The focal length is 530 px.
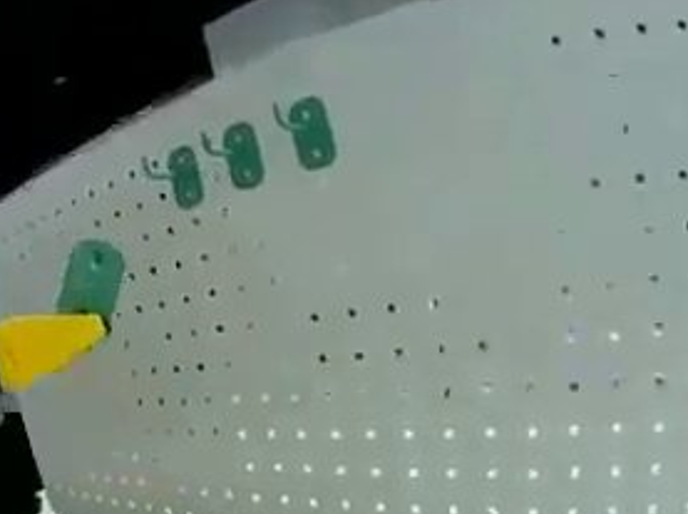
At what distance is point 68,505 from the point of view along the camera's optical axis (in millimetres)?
474

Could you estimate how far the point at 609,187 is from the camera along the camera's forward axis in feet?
0.834

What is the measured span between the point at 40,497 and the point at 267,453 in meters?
0.448

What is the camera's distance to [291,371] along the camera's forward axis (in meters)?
0.341

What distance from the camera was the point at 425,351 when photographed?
0.303 metres

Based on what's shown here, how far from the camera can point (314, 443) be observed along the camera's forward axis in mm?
338

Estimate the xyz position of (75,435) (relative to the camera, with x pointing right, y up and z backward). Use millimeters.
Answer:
(-265, -174, -451)

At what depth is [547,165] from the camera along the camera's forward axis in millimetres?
267

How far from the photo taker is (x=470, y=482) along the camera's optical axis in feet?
0.968

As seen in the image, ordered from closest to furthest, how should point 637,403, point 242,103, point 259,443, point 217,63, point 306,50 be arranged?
point 637,403, point 306,50, point 242,103, point 259,443, point 217,63

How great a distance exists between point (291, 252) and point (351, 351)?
7.2cm

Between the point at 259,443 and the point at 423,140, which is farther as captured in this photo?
the point at 259,443

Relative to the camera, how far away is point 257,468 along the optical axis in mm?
360

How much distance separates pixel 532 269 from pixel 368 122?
12.2 centimetres

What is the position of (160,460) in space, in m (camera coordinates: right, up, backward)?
(-0.153, -0.172, -0.401)

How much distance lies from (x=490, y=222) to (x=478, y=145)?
0.042 m

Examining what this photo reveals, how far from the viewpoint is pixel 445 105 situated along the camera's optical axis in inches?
11.22

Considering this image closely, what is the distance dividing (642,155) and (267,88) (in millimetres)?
226

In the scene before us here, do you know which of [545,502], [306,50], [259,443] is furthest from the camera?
[259,443]

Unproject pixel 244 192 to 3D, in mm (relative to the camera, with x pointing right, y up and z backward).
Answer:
(-64, 43, -343)

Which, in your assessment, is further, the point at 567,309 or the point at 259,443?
the point at 259,443

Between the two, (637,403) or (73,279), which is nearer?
(73,279)

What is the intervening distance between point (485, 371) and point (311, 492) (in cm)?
15.4
